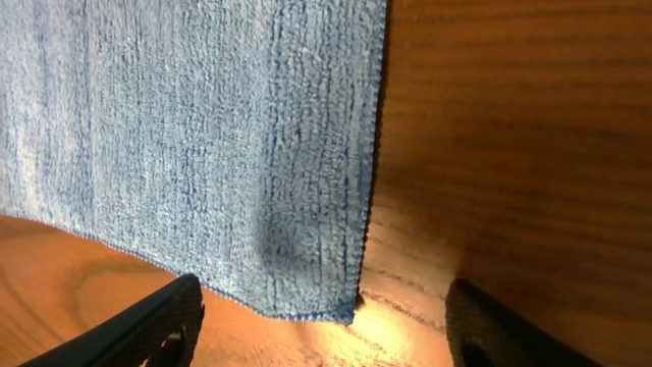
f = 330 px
The point at (294, 27) sits 106 millimetres from the camera.
Looking through the camera, the point at (503, 121) is about 85 millimetres away.
The z-distance from the camera to the point at (259, 303) is 123 millimetres.
The distance from the point at (294, 27) to the point at (194, 296) is 86 millimetres.
Seen from the camera, the point at (603, 16) lies at a depth of 74 millimetres.
